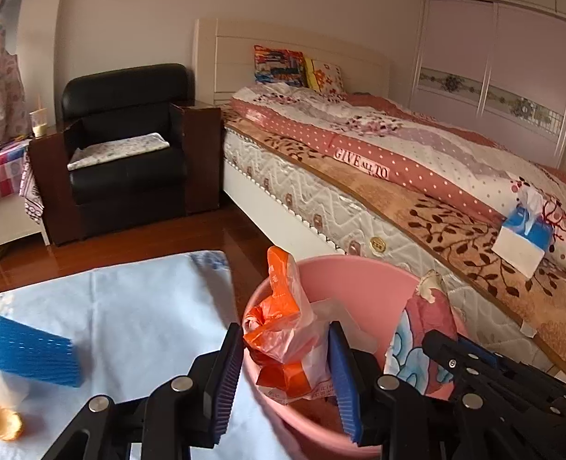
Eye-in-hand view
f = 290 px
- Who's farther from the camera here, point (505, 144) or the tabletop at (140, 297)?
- Point (505, 144)
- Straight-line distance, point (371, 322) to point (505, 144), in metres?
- 2.677 m
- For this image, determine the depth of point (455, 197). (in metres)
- 0.535 m
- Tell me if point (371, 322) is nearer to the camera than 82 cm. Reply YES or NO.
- YES
